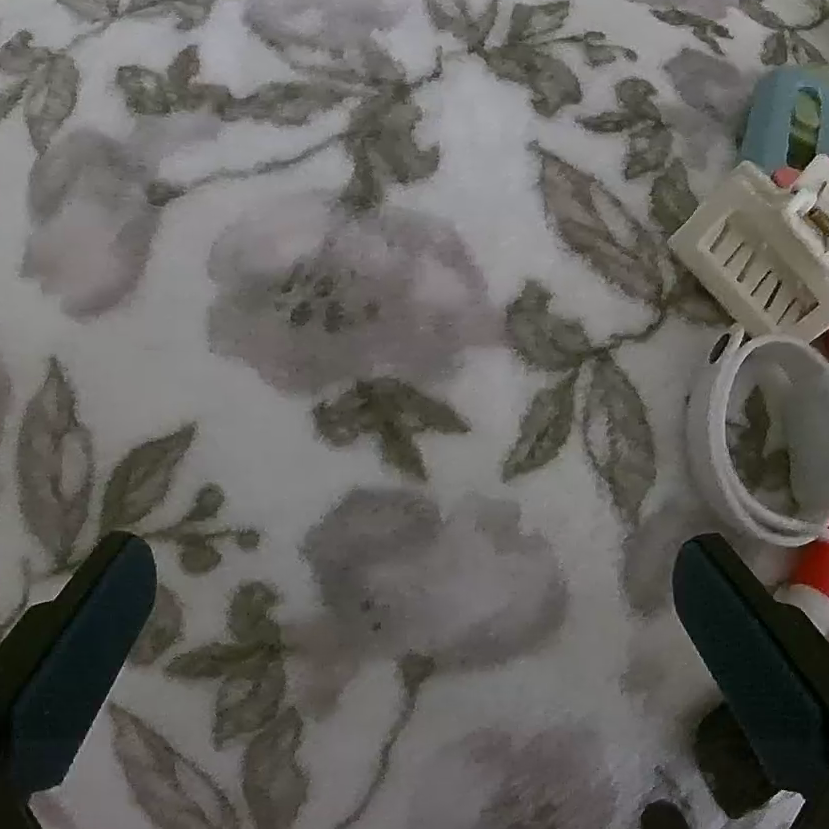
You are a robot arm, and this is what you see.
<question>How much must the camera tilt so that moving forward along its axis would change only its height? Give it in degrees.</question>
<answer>10</answer>
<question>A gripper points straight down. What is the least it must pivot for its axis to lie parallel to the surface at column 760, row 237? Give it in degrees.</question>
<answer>0</answer>
